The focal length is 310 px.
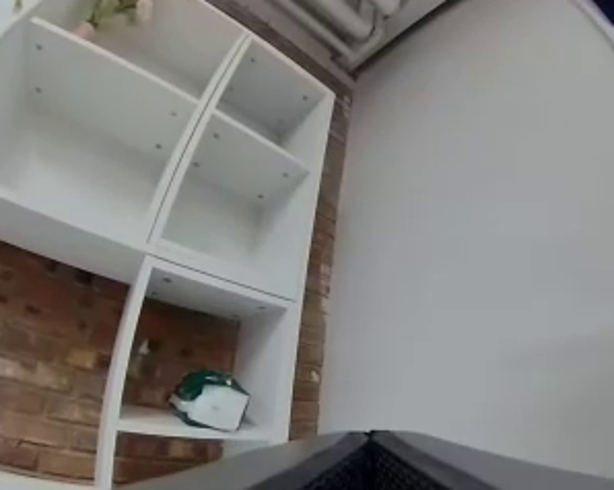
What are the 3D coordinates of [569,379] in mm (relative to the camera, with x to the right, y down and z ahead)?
(477, 249, 411)

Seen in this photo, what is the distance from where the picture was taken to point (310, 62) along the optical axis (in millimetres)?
1495

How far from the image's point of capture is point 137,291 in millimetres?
472

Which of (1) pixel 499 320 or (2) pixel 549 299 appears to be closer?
(2) pixel 549 299

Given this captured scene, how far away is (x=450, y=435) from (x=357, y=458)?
0.656m

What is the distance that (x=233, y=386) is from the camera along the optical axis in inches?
20.05

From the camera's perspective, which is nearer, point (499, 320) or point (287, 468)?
point (287, 468)

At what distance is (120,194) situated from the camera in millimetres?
727

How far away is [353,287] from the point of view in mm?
1017

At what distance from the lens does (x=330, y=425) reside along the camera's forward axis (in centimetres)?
86.0

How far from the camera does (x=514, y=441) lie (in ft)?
1.466

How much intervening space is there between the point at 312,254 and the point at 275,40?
1066mm

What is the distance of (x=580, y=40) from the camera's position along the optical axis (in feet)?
2.037

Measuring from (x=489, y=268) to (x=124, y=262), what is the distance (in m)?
0.766

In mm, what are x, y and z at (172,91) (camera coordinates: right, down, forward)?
(-284, -313, 609)

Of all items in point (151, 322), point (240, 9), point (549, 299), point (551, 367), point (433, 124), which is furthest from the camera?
point (240, 9)

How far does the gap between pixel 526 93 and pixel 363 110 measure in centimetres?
84.6

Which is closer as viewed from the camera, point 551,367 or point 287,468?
point 287,468

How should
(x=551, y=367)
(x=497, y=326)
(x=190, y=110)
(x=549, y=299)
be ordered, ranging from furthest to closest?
(x=190, y=110) → (x=497, y=326) → (x=549, y=299) → (x=551, y=367)

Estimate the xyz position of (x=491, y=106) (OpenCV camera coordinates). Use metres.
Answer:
(0.554, -0.451, 0.821)

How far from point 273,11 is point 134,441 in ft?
5.924

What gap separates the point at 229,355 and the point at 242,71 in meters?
0.812

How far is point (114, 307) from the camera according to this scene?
27.74 inches
